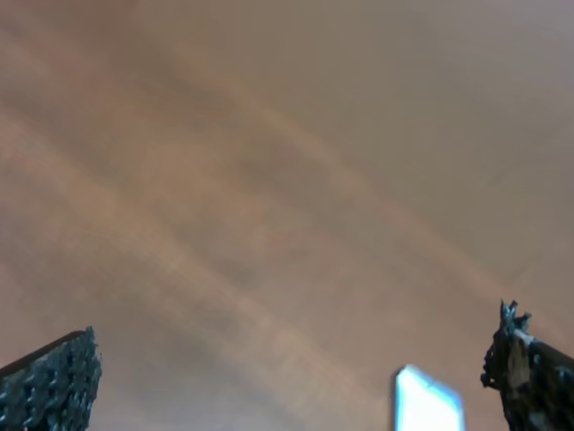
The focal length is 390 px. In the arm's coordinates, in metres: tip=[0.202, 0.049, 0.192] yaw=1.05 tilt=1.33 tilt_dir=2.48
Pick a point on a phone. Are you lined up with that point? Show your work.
Phone: pixel (428, 402)
Spot straight below the gripper: below the image
Gap right in the image ≈ 0.276 m
Gap up in the image ≈ 0.114 m
Image right, in the arm's axes = (cos(yaw), sin(yaw)) = (cos(1.05), sin(1.05)) = (0.498, 0.867)
Image up, in the arm's axes = (-sin(yaw), cos(yaw)) = (-0.867, 0.498)
Move = gap right × image right + gap up × image up = 0.276 × (0.498, 0.867) + 0.114 × (-0.867, 0.498) = (0.039, 0.296) m
Goal = tip + move = (0.202, 0.049) + (0.039, 0.296) = (0.241, 0.345) m
Length of the move = √(0.039² + 0.296²) = 0.299 m
Lined up (within 0.02 m)? 0.299 ≥ 0.02, so no
